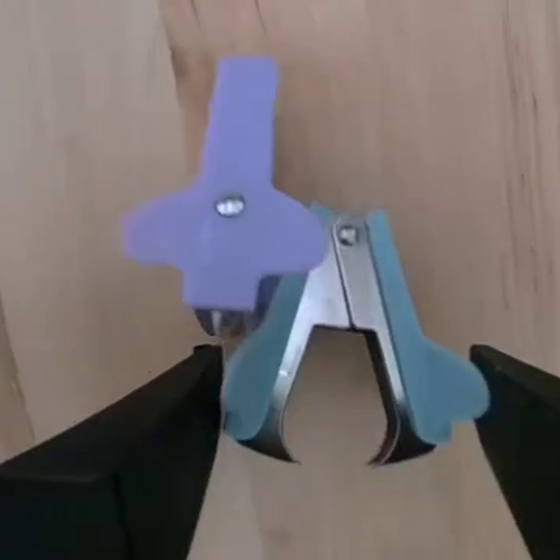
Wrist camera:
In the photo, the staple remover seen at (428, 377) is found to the right of the gripper.
